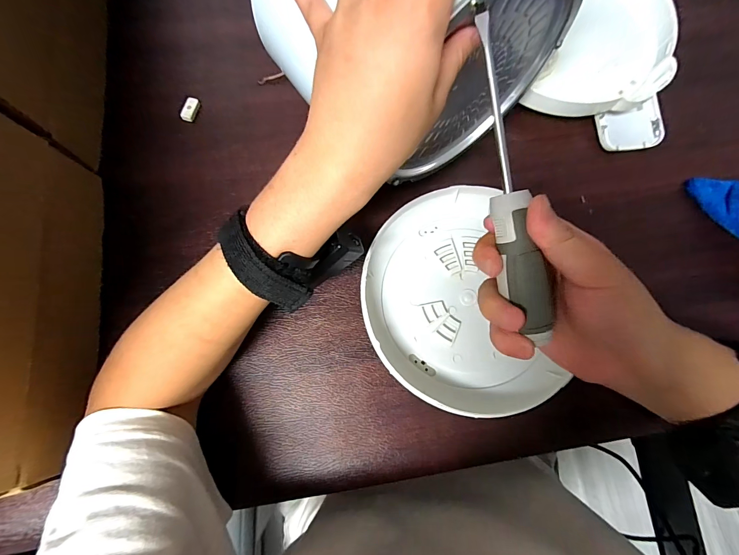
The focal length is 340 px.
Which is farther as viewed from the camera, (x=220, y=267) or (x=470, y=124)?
(x=470, y=124)

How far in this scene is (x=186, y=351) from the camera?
21.6 centimetres

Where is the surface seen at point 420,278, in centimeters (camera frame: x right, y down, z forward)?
(5.0, 0.1, 33.3)

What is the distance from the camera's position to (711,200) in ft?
1.196

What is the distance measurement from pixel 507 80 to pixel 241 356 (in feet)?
1.115

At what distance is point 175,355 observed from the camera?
217mm

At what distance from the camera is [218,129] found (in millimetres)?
383

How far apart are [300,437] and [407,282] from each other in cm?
16.9

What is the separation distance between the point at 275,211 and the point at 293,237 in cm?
1.7

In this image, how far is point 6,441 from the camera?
22.6 cm

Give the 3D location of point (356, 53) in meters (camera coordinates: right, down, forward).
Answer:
(-0.007, -0.112, 0.172)

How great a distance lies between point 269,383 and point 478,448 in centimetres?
19.6

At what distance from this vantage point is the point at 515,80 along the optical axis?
305mm

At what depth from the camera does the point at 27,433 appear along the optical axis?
241 mm

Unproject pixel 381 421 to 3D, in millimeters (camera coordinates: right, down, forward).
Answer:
(11, 129, 309)

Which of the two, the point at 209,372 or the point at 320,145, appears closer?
the point at 320,145

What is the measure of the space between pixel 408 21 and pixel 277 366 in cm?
27.4

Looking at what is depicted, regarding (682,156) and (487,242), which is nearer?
(487,242)

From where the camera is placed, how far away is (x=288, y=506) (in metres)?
0.460

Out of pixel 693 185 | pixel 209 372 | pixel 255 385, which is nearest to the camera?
pixel 209 372

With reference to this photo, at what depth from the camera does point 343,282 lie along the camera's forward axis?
1.113ft

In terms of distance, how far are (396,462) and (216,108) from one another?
412 millimetres

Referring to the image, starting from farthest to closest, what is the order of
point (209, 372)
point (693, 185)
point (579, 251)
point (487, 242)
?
point (693, 185) → point (209, 372) → point (487, 242) → point (579, 251)
